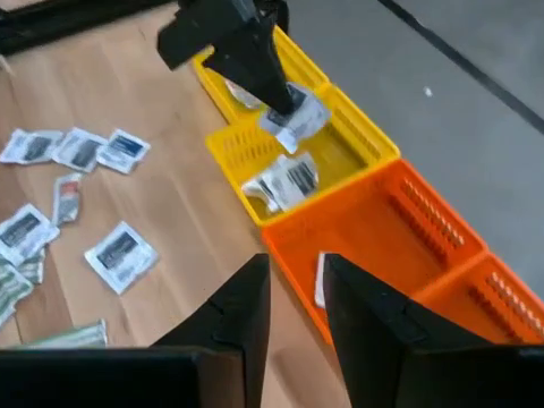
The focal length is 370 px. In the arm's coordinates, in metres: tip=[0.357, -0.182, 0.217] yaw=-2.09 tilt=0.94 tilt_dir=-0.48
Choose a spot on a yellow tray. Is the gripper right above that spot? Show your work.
Yellow tray: at (351, 147)
Spot straight below the gripper: (293, 378)
Offset right in the image ≈ 0.070 m
Offset up in the image ≈ 0.223 m
Image right, in the arm's axes = (cos(yaw), sin(yaw)) = (cos(-2.09), sin(-2.09)) = (-0.496, -0.868)
Image up, in the arm's axes = (-sin(yaw), cos(yaw)) = (0.868, -0.496)
Move = offset right × image right + offset up × image up = 0.070 × (-0.496, -0.868) + 0.223 × (0.868, -0.496) = (0.159, -0.171) m
Target = tip + move = (0.357, -0.182) + (0.159, -0.171) = (0.516, -0.353) m
Length of the move = √(0.159² + (-0.171)²) = 0.233 m
Lined up (within 0.02 m)? 0.233 ≥ 0.02, so no
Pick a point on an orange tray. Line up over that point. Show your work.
Orange tray: at (381, 221)
Spot straight below the gripper: (293, 378)
Offset right in the image ≈ 0.092 m
Offset up in the image ≈ 0.141 m
Image right, in the arm's axes = (cos(yaw), sin(yaw)) = (cos(-2.09), sin(-2.09)) = (-0.496, -0.868)
Image up, in the arm's axes = (-sin(yaw), cos(yaw)) = (0.868, -0.496)
Move = offset right × image right + offset up × image up = 0.092 × (-0.496, -0.868) + 0.141 × (0.868, -0.496) = (0.077, -0.150) m
Target = tip + move = (0.357, -0.182) + (0.077, -0.150) = (0.434, -0.332) m
Length of the move = √(0.077² + (-0.150)²) = 0.169 m
Lined up to begin with (within 0.02 m)? 0.169 ≥ 0.02, so no
